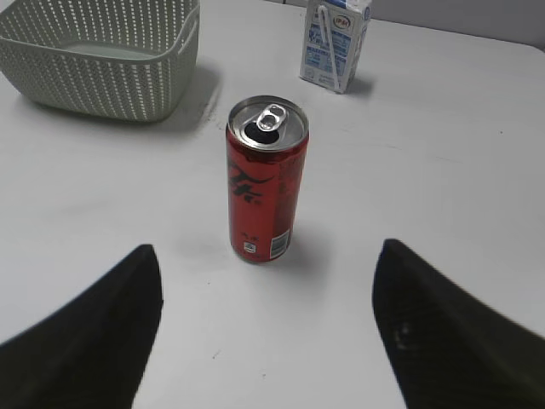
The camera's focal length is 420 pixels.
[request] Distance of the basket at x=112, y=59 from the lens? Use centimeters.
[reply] 37.5cm.
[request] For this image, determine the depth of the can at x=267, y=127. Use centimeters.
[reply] 26.2cm.
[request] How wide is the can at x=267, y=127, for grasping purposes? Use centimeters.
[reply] 4.9cm.
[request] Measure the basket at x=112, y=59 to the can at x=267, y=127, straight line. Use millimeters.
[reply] 196mm.
